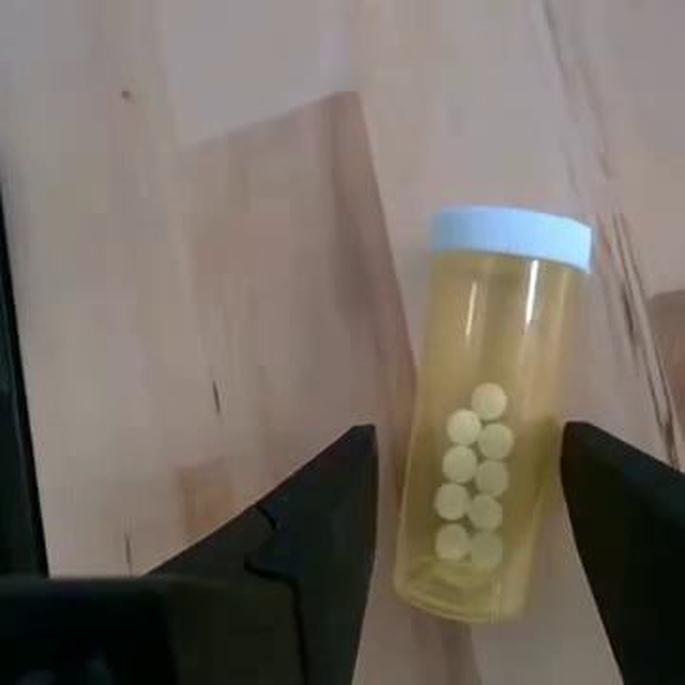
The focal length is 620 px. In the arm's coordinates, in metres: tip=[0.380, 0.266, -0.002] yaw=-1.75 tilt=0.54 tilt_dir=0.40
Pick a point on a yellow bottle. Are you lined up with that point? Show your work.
Yellow bottle: at (482, 419)
Where the gripper would land: (483, 447)
Error right in the picture ≈ -0.001 m
Error up in the picture ≈ 0.005 m
Picture right, in the arm's axes = (cos(yaw), sin(yaw)) = (cos(-1.75), sin(-1.75)) = (-0.178, -0.984)
Picture up, in the arm's axes = (-sin(yaw), cos(yaw)) = (0.984, -0.178)
Move = error right × picture right + error up × picture up = -0.001 × (-0.178, -0.984) + 0.005 × (0.984, -0.178) = (0.005, 0.000) m
New position = tip + move = (0.380, 0.266) + (0.005, 0.000) = (0.385, 0.266) m
Length of the move = √(0.005² + 0.000²) = 0.005 m
Lined up (within 0.02 m)? 0.005 < 0.02, so yes
